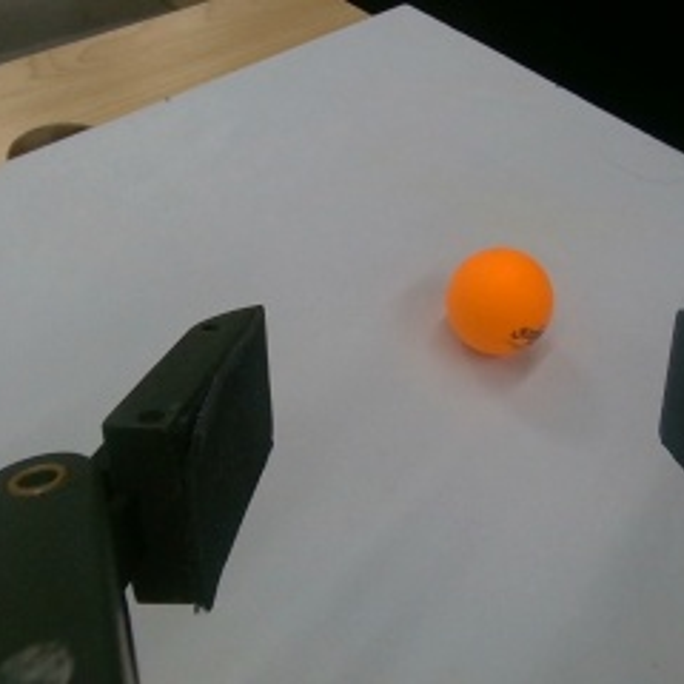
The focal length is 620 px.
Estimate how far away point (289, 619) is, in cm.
17.2
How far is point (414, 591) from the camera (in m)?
0.183
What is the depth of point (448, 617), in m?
0.180
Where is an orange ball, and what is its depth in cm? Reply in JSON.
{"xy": [500, 292], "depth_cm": 22.1}
